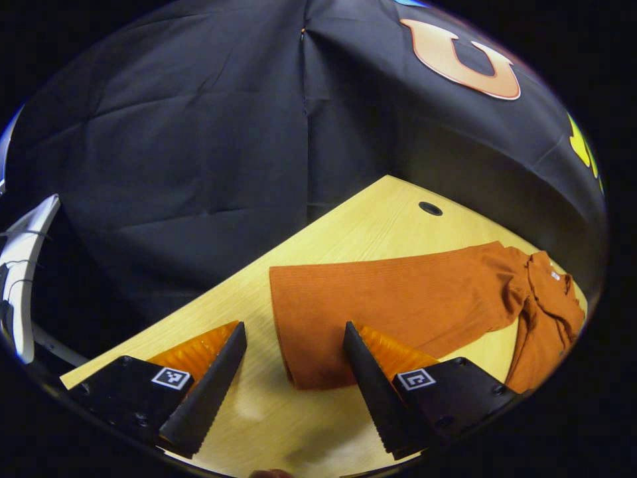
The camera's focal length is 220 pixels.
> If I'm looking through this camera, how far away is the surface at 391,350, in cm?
10.2 centimetres
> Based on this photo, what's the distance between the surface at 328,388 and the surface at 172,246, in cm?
54.1 centimetres
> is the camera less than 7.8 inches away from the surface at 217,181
nope
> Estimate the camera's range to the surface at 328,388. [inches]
4.3 inches
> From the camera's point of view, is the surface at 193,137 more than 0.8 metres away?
nope
